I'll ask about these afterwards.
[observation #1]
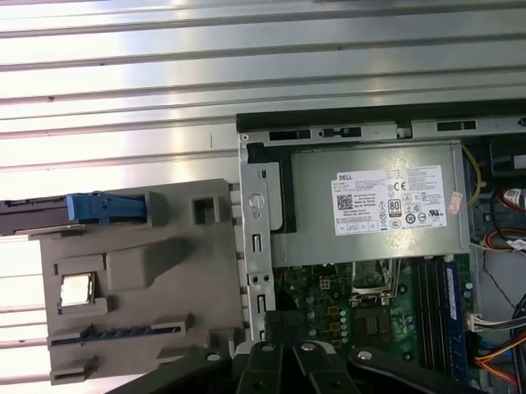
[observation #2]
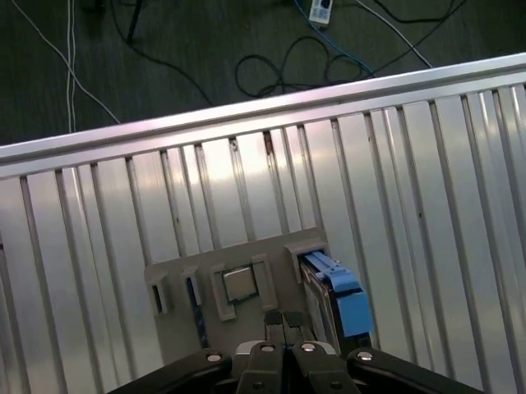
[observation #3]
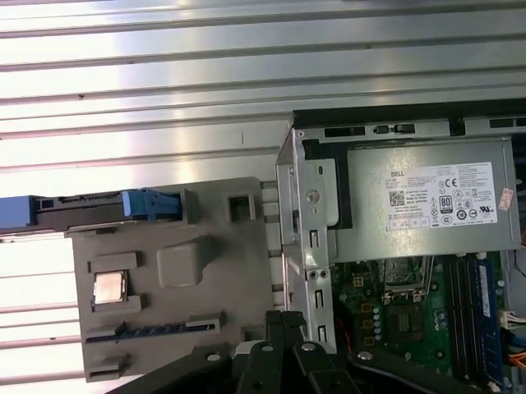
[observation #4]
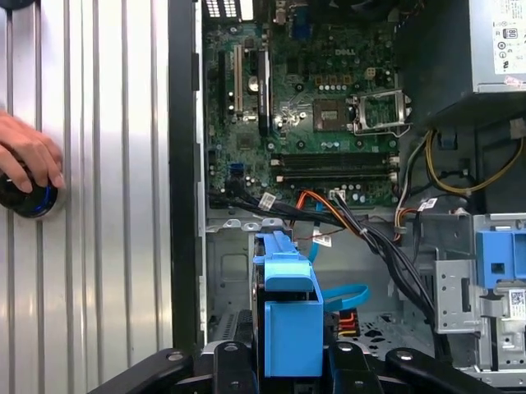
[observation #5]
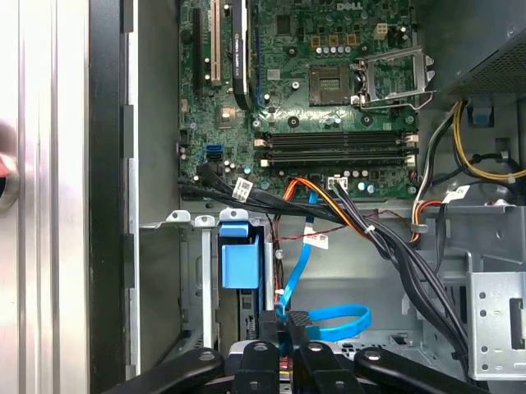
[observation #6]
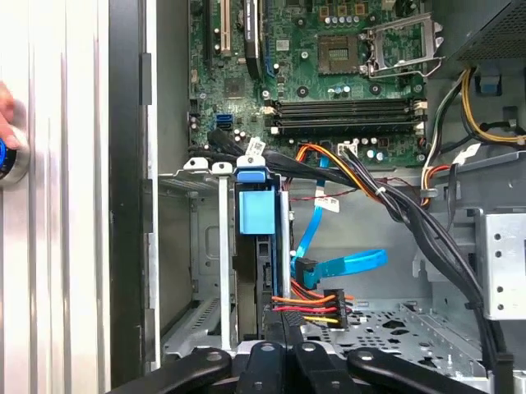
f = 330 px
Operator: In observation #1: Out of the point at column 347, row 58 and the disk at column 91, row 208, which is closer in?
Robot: the disk at column 91, row 208
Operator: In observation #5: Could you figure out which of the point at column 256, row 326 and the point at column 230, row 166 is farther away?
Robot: The point at column 230, row 166 is further.
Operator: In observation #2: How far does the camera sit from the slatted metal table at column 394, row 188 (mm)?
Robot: 381 millimeters, roughly.
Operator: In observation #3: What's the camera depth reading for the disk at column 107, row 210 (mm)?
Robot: 221 millimeters, roughly.
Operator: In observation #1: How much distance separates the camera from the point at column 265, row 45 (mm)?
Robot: It's roughly 387 millimeters from the lens.
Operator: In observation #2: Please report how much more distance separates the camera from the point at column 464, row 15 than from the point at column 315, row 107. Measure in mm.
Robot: Depth difference is 878 millimeters.
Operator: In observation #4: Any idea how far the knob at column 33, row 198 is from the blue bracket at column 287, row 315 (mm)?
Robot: Around 403 millimeters.
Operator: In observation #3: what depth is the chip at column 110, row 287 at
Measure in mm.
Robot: Roughly 354 millimeters from the viewpoint.
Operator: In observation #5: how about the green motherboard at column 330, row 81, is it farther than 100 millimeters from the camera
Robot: Yes
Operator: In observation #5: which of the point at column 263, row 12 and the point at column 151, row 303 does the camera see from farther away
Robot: Probably the point at column 263, row 12.
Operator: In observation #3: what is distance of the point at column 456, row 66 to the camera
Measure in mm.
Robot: The depth is 392 millimeters.
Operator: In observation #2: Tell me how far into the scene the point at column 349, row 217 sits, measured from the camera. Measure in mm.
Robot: Roughly 381 millimeters.
